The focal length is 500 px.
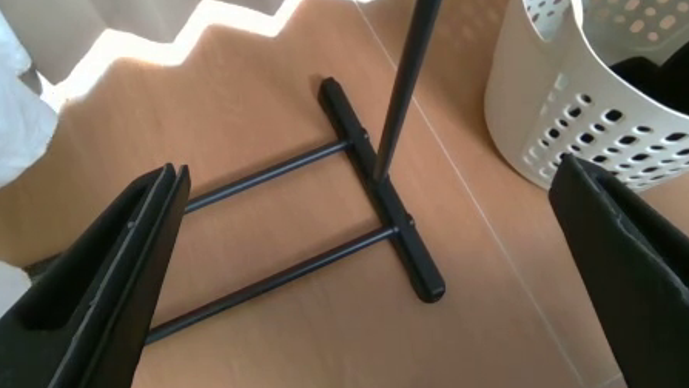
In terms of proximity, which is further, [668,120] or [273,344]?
[273,344]

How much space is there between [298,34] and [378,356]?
0.583m

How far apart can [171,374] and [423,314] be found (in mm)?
377

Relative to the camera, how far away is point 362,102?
0.887m

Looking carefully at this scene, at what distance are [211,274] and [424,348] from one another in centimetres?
33.8

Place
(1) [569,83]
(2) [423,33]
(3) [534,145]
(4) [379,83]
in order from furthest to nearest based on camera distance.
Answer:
1. (4) [379,83]
2. (3) [534,145]
3. (1) [569,83]
4. (2) [423,33]

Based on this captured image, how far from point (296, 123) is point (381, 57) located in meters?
0.204

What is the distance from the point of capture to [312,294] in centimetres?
76.4

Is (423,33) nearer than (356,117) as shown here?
Yes

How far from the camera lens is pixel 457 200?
2.711ft

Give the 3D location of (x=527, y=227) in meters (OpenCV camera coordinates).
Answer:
(0.291, 0.053, 0.813)

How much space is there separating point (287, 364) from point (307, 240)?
7.36 inches

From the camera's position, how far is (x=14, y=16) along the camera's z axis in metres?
0.673

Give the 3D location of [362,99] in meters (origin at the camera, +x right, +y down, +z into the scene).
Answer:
(0.031, -0.166, 0.889)

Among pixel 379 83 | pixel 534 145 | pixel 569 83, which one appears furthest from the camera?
pixel 379 83

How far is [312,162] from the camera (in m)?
0.840

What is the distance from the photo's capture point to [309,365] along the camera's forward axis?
0.729 meters

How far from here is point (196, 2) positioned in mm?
856

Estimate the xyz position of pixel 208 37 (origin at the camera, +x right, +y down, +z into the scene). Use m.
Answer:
(-0.249, -0.287, 0.921)

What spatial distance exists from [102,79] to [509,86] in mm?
683

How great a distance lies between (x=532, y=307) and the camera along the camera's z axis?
768 mm

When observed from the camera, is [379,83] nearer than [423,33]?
No

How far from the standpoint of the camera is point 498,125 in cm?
79.8
